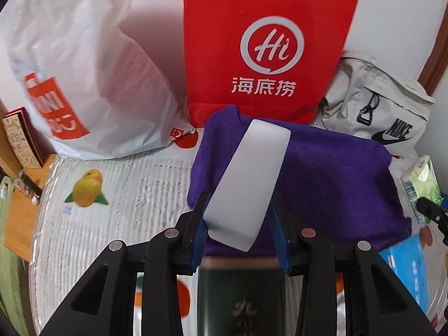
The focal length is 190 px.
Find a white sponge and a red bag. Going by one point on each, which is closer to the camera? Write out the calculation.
White sponge: at (248, 184), depth ≈ 10.2 cm
Red bag: at (267, 39), depth ≈ 20.9 cm
Depths: 10.2 < 20.9
Answer: white sponge
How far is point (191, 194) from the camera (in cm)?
21.0
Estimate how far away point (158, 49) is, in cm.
29.3
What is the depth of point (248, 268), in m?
0.142
